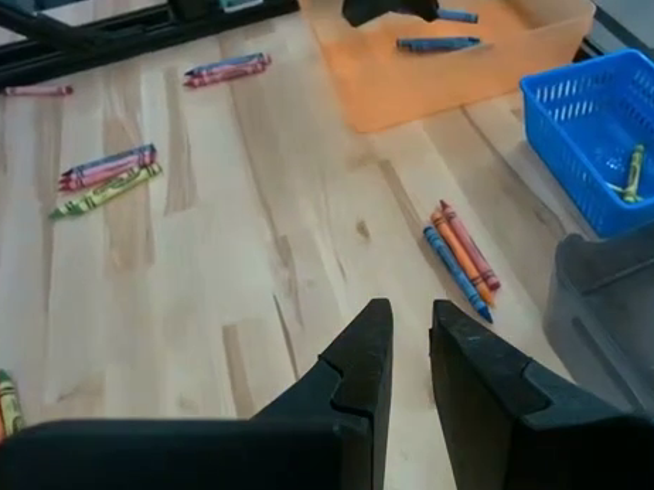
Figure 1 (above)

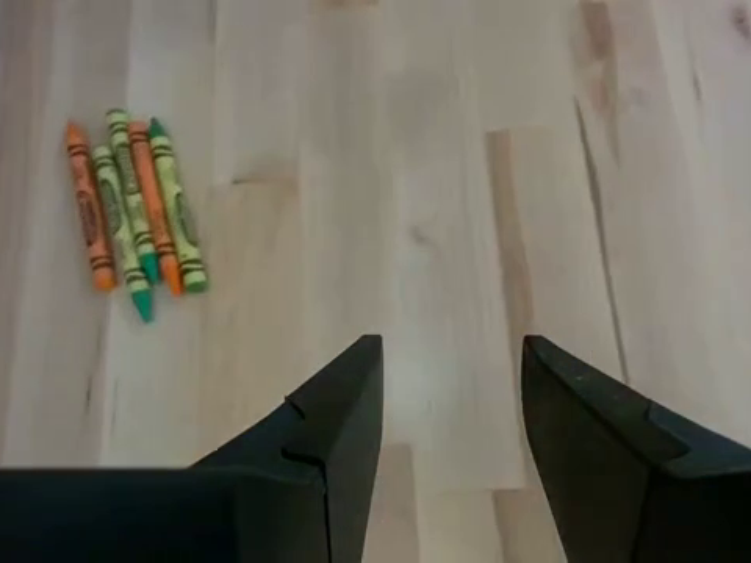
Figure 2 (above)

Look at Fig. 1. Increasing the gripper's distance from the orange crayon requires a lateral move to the left.
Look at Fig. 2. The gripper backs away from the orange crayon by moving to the right.
